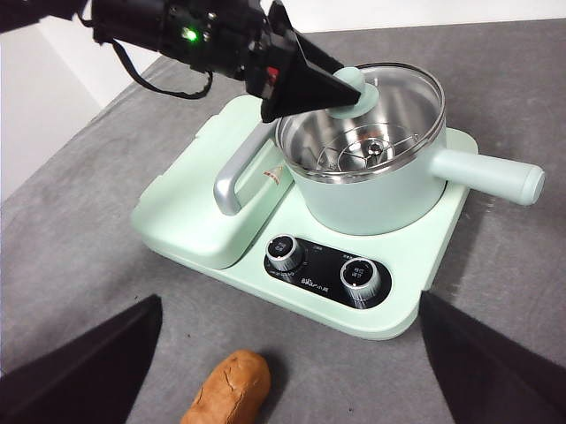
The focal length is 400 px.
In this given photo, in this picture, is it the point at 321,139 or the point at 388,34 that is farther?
the point at 388,34

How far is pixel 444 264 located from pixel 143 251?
39.9 centimetres

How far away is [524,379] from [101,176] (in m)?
0.774

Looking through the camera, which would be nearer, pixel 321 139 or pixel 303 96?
pixel 303 96

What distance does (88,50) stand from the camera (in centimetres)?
125.8

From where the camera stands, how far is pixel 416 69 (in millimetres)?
378

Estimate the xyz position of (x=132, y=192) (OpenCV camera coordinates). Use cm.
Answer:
(-26.4, -3.1, 67.0)

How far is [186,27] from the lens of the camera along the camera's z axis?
11.18 inches

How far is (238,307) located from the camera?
0.455 m

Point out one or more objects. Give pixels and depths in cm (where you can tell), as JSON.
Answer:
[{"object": "glass lid", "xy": [389, 97]}, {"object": "flat green griddle", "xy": [190, 208], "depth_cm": 45.5}, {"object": "orange-brown potato", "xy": [228, 389], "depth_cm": 34.8}, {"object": "small steamer", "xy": [371, 199], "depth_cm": 34.9}]

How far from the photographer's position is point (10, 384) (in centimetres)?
7.4

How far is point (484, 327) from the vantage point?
97 millimetres

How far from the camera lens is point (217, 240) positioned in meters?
0.413

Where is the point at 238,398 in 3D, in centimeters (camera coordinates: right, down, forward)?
(-4.4, 16.1, 34.2)

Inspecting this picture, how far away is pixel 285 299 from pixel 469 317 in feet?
0.946

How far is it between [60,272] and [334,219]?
1.464ft

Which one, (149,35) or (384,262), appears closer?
(149,35)

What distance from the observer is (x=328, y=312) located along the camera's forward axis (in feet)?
1.171
